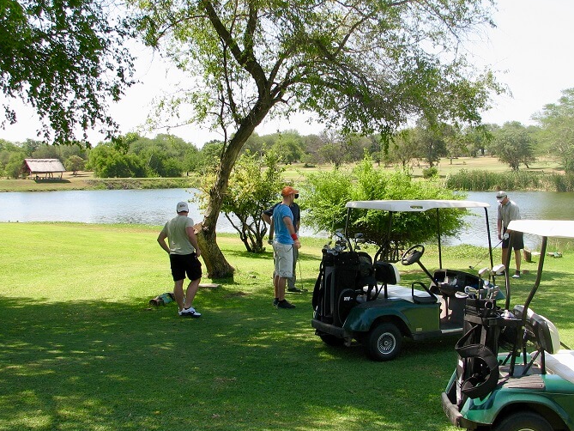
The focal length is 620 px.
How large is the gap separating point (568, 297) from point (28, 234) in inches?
750

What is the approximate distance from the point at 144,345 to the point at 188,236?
2.06 metres

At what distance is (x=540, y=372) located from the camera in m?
4.29

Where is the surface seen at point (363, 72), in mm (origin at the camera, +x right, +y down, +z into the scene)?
(1423, -2664, 11492)

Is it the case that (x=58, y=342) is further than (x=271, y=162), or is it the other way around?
(x=271, y=162)

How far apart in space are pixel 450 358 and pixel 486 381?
2.54m

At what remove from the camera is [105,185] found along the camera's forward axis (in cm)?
7571

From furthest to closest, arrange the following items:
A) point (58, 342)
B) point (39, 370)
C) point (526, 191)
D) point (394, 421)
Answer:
1. point (526, 191)
2. point (58, 342)
3. point (39, 370)
4. point (394, 421)

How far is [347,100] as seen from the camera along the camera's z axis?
1175cm

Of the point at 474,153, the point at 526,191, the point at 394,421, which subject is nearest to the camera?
the point at 394,421

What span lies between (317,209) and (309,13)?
7.81 metres

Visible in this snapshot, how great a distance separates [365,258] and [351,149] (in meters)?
7.88

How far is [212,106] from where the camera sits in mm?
13287

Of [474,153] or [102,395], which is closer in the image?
[102,395]

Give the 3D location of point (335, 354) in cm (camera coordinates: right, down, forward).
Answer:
(53, 154, 688)

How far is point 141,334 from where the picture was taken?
25.9ft

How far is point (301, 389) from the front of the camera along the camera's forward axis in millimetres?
5628

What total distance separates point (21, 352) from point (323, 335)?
342 cm

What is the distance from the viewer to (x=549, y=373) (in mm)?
4272

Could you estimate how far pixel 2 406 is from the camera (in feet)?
16.1

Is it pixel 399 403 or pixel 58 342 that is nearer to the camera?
pixel 399 403

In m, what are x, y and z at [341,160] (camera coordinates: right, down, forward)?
(1.39, -1.41, 15.67)

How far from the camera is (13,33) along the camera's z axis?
25.5ft
